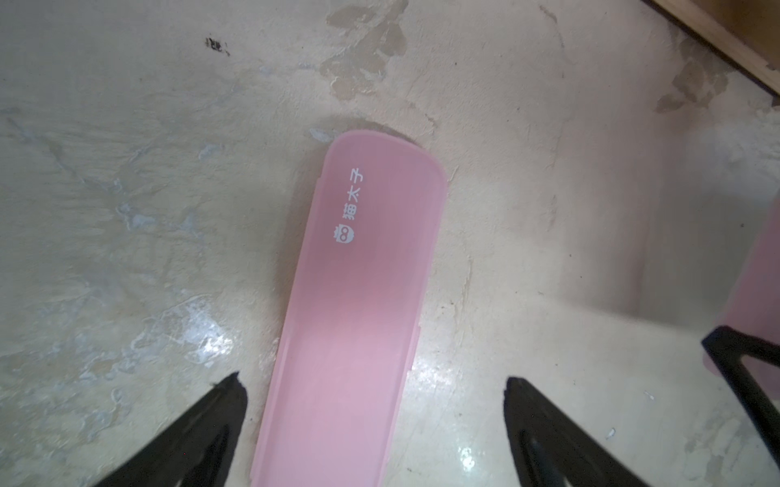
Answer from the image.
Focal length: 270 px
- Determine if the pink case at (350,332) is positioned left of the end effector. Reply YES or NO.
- YES
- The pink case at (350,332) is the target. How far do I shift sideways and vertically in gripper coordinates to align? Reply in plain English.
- To line the gripper up with the pink case at (350,332) in its own frame, it should move 1.6 centimetres to the left and 2.3 centimetres down.
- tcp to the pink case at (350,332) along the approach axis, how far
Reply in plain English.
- The approach-axis offset between the TCP and the pink case at (350,332) is 4.9 centimetres.
